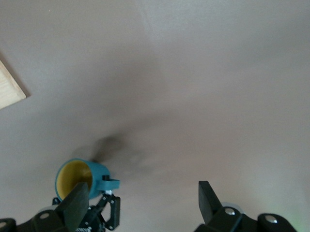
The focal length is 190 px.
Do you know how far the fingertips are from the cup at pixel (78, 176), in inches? Approximately 10.7 in.
